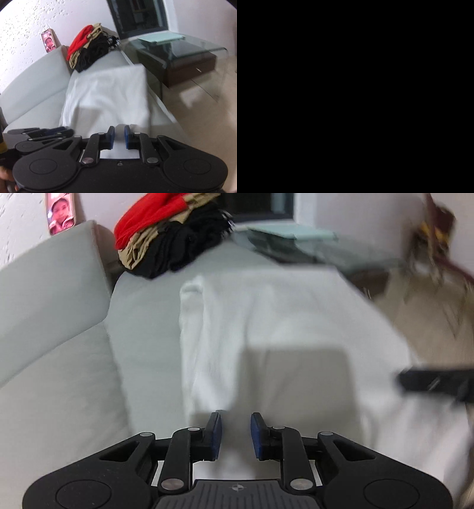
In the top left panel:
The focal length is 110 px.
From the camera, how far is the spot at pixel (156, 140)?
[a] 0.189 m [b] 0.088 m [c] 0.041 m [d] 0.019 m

b

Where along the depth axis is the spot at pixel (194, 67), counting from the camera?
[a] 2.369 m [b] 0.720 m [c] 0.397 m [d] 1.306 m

c

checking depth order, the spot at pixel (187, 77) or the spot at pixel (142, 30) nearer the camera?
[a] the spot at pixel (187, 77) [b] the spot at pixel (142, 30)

a

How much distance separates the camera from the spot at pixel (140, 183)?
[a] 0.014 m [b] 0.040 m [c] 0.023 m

b

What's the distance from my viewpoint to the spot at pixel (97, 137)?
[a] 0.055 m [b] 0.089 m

b

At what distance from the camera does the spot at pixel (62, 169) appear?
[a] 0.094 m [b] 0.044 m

b

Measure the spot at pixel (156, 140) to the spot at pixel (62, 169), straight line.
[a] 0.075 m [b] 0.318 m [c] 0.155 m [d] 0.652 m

a

